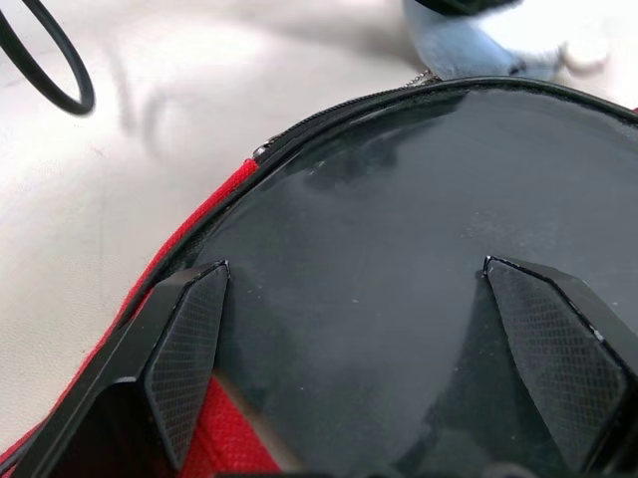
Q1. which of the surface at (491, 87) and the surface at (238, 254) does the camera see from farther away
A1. surface at (491, 87)

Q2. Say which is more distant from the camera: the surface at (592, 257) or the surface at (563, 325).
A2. surface at (592, 257)

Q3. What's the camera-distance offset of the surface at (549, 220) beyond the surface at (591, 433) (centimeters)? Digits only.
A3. 4.9

